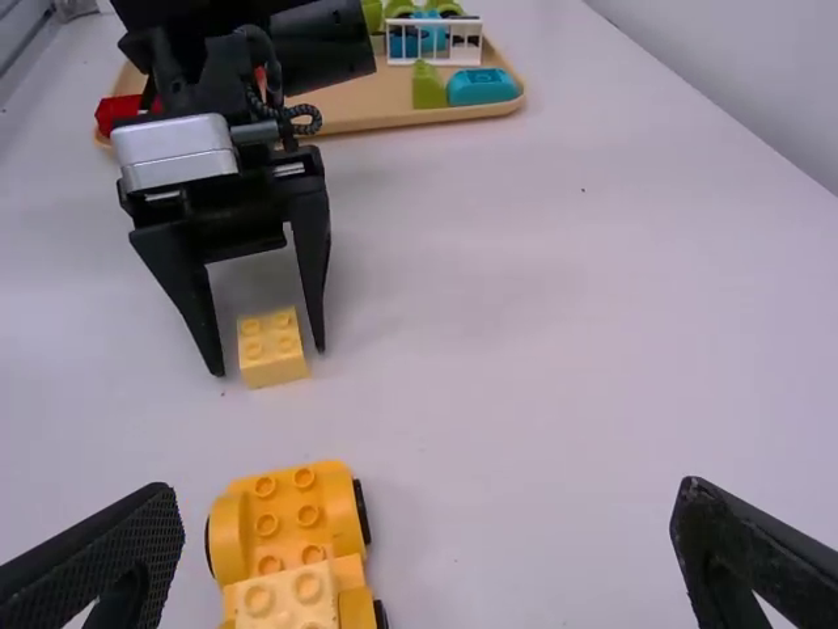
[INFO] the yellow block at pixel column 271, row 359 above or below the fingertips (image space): above
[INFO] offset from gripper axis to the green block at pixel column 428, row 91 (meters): right by 0.004 / up by 0.057
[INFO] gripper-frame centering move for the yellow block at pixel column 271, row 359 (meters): left by 0.077 / down by 0.058
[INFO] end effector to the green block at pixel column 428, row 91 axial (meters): 0.432
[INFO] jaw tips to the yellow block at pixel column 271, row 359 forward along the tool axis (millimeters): 154
